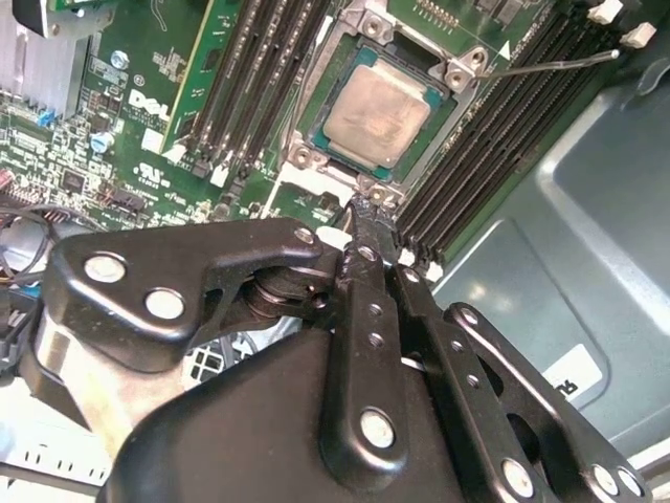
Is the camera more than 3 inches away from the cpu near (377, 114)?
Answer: yes
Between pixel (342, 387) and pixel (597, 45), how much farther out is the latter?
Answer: 4.8 inches
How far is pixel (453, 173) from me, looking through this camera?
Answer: 8.9 inches
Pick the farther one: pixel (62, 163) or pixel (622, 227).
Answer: pixel (62, 163)
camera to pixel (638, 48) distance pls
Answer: 7.4 inches
